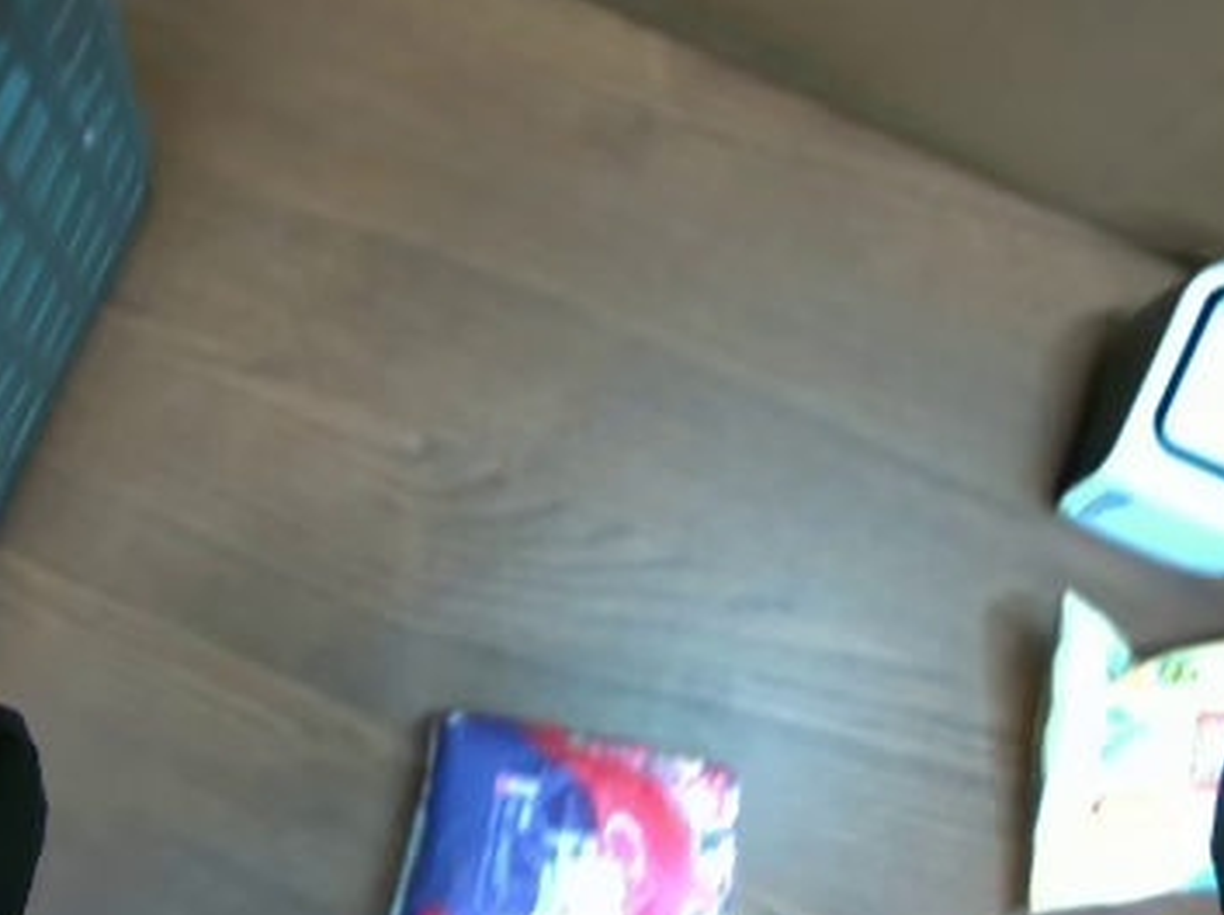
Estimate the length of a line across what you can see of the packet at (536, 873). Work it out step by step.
True size ≈ 12.3 cm
Endpoints: (410, 850), (728, 908)
Size in the image = sqrt((728 - 410)^2 + (908 - 850)^2) = 323 px
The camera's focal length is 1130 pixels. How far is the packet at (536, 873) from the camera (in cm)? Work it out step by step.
Distance from the camera = focal length * true size / size in the image = 1130 * 12.3 / 323 = 43.0 cm
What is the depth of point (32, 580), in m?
0.484
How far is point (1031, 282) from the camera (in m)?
0.593
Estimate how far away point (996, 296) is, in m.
0.589
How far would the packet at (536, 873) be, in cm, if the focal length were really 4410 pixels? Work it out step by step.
Distance from the camera = focal length * true size / size in the image = 4410 * 12.3 / 323 = 167.9 cm
